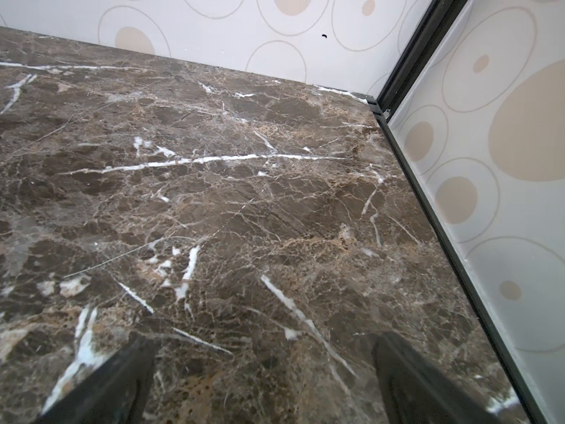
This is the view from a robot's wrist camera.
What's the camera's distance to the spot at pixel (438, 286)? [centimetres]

Maybe 21.7 centimetres.

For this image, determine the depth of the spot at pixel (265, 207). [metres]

Estimated at 0.218 metres.

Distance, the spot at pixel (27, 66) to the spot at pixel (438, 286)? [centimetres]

approx 47.5 centimetres

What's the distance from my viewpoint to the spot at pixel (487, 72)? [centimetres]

I'd estimate 30.5 centimetres.

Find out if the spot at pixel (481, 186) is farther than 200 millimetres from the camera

Yes

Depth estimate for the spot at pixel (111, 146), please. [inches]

Maybe 8.4 inches.

